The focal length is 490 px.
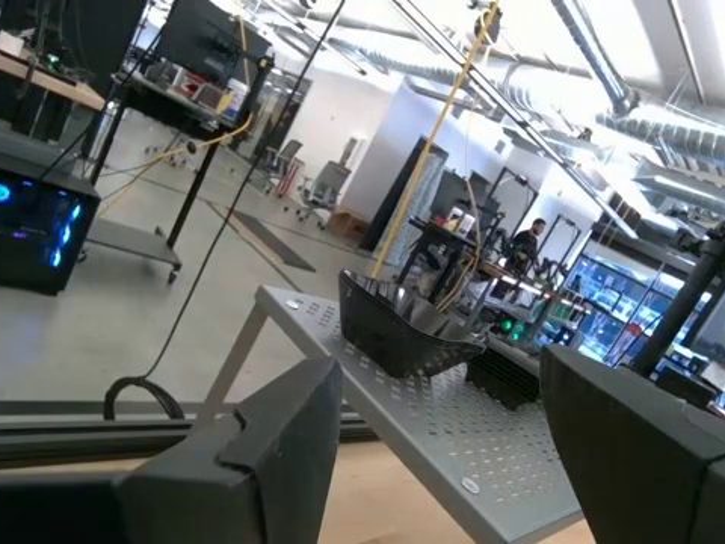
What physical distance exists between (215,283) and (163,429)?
287.2cm

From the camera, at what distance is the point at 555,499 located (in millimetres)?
243

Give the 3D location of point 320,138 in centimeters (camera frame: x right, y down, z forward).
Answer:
(-46.2, -151.0, 558.5)

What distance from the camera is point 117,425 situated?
35.9 centimetres

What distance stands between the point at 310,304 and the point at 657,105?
4534 mm

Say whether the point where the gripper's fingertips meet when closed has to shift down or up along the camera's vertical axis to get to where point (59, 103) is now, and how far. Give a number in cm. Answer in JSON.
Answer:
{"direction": "up", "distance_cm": 78.4}

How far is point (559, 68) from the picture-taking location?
4541 millimetres

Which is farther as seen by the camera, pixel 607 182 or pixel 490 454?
pixel 607 182

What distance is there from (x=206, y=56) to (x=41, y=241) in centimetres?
117.1

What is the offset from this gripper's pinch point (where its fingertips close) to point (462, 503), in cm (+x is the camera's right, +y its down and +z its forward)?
(2.7, 8.2, 10.2)

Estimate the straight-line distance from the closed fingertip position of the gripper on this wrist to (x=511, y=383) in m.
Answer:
0.27

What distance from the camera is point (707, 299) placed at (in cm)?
99.6

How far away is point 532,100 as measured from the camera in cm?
459.1

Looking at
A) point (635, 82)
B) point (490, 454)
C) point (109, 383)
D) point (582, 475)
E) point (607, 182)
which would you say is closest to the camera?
point (582, 475)

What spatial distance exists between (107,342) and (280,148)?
3.83 meters

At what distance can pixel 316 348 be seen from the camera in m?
0.29

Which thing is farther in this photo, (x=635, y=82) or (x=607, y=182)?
(x=607, y=182)

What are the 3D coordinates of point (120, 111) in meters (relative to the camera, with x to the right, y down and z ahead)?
(-1.223, -0.814, 2.546)

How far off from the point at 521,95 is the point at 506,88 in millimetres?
176

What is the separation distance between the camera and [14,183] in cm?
192.6

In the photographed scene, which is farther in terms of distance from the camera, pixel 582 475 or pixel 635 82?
pixel 635 82

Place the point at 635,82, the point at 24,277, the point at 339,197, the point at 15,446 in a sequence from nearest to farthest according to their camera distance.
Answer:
the point at 15,446 → the point at 24,277 → the point at 635,82 → the point at 339,197

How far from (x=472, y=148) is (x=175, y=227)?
343.7cm

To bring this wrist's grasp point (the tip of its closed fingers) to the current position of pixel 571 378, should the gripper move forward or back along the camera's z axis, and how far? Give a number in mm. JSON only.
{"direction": "back", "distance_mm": 21}

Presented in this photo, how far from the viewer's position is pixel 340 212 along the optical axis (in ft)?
18.87

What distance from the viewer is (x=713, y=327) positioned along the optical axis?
0.97 m

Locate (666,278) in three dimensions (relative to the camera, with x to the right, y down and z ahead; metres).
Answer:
(2.908, 0.065, 4.476)
